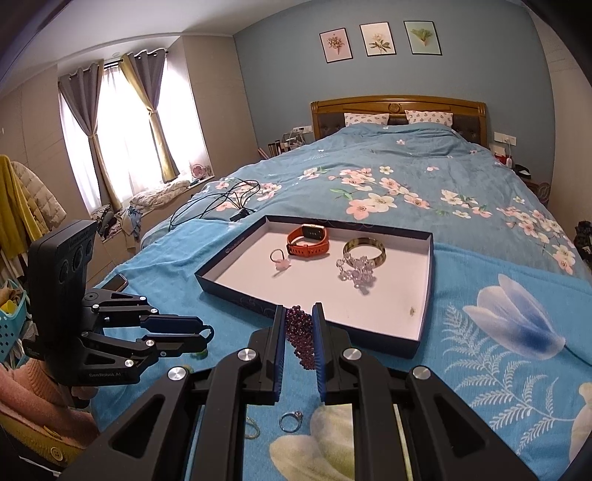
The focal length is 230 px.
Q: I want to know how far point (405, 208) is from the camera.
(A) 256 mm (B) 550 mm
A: (B) 550 mm
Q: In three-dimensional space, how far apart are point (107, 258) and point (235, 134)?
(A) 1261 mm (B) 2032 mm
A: (B) 2032 mm
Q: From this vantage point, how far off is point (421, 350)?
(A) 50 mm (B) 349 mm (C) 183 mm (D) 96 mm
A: (C) 183 mm
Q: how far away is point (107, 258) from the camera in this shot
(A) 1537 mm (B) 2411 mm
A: (A) 1537 mm
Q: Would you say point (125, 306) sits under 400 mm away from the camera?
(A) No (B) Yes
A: (B) Yes
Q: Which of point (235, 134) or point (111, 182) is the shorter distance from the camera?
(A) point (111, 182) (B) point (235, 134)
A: (A) point (111, 182)
